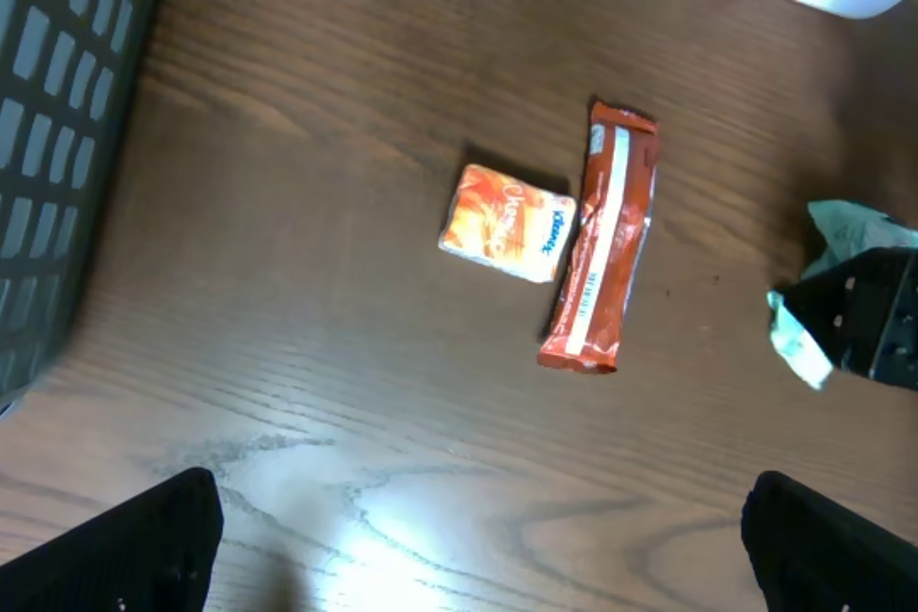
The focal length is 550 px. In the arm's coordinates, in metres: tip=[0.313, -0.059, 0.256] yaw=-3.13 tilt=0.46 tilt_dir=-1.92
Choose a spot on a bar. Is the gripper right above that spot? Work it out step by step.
Bar: at (604, 240)
Where the gripper would land: (405, 346)
Offset right in the image ≈ 0.121 m
Offset up in the image ≈ 0.070 m
Image right, in the arm's axes = (cos(yaw), sin(yaw)) = (cos(-3.13), sin(-3.13)) = (-1.000, -0.012)
Image up, in the arm's axes = (-sin(yaw), cos(yaw)) = (0.012, -1.000)
Move = offset right × image right + offset up × image up = 0.121 × (-1.000, -0.012) + 0.070 × (0.012, -1.000) = (-0.120, -0.071) m
Goal = tip + move = (0.313, -0.059) + (-0.120, -0.071) = (0.193, -0.130) m
Distance to move = √((-0.120)² + (-0.071)²) = 0.139 m
Lined up (within 0.02 m)? 0.139 ≥ 0.02, so no
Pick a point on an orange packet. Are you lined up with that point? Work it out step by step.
Orange packet: at (509, 221)
Where the gripper would land: (405, 346)
Offset right in the image ≈ 0.060 m
Offset up in the image ≈ 0.078 m
Image right, in the arm's axes = (cos(yaw), sin(yaw)) = (cos(-3.13), sin(-3.13)) = (-1.000, -0.012)
Image up, in the arm's axes = (-sin(yaw), cos(yaw)) = (0.012, -1.000)
Move = offset right × image right + offset up × image up = 0.060 × (-1.000, -0.012) + 0.078 × (0.012, -1.000) = (-0.059, -0.079) m
Goal = tip + move = (0.313, -0.059) + (-0.059, -0.079) = (0.254, -0.138) m
Distance to move = √((-0.059)² + (-0.079)²) = 0.099 m
Lined up (within 0.02 m)? 0.099 ≥ 0.02, so no
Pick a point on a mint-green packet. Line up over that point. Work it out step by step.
Mint-green packet: at (840, 230)
Where the gripper would land: (405, 346)
Offset right in the image ≈ 0.295 m
Offset up in the image ≈ 0.082 m
Image right, in the arm's axes = (cos(yaw), sin(yaw)) = (cos(-3.13), sin(-3.13)) = (-1.000, -0.012)
Image up, in the arm's axes = (-sin(yaw), cos(yaw)) = (0.012, -1.000)
Move = offset right × image right + offset up × image up = 0.295 × (-1.000, -0.012) + 0.082 × (0.012, -1.000) = (-0.294, -0.086) m
Goal = tip + move = (0.313, -0.059) + (-0.294, -0.086) = (0.019, -0.145) m
Distance to move = √((-0.294)² + (-0.086)²) = 0.306 m
Lined up before the move (within 0.02 m)? 0.306 ≥ 0.02, so no
